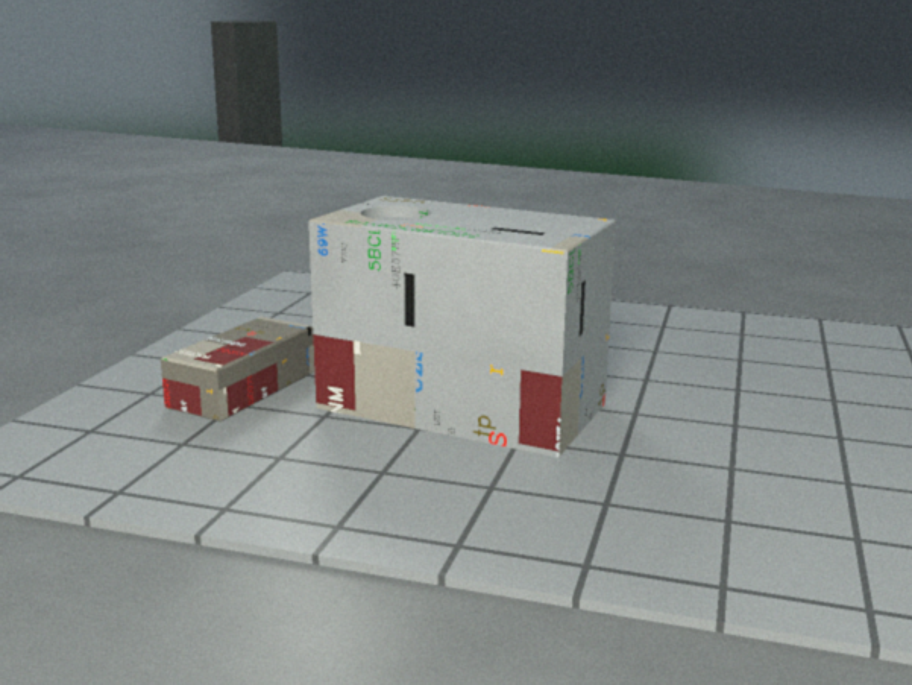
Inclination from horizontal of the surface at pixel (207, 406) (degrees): 90
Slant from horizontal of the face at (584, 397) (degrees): 90
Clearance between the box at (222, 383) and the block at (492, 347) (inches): 0.7
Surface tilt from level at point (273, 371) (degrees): 90
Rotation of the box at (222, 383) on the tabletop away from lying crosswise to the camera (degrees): 62
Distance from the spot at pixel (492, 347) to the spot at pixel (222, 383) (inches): 3.6
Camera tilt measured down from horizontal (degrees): 19
